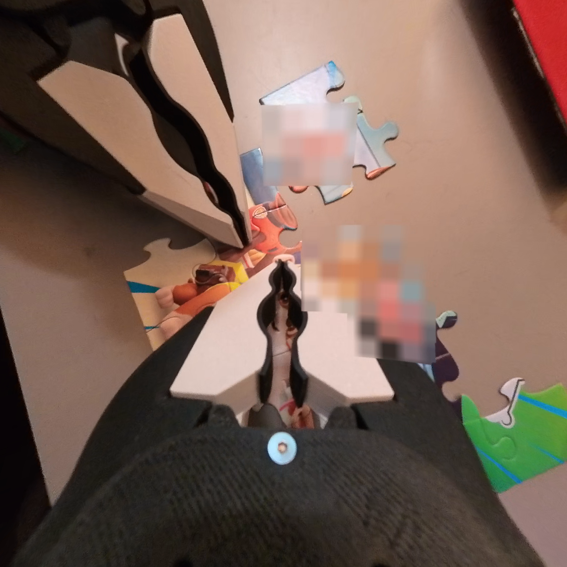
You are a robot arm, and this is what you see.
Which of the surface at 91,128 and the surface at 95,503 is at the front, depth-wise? surface at 95,503
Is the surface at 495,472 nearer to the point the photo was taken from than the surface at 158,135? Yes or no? No
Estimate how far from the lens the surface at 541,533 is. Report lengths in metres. 0.146
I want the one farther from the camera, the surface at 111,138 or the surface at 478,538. surface at 111,138
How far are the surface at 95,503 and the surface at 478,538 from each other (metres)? 0.066
